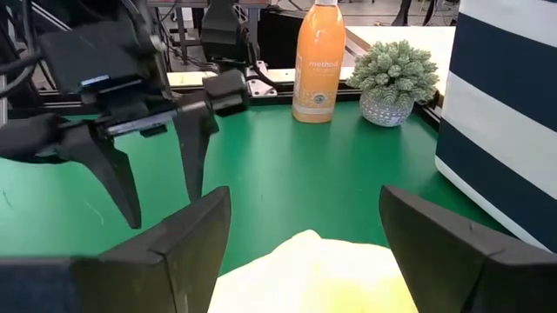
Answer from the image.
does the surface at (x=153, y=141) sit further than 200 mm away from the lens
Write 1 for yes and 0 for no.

1

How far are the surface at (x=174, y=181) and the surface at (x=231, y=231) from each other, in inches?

~4.7 in

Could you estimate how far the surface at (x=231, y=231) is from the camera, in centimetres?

~32.8 cm

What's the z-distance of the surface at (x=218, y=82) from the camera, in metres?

~0.222 m

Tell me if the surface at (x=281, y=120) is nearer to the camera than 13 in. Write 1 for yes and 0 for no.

0

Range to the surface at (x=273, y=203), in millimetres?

~364 mm

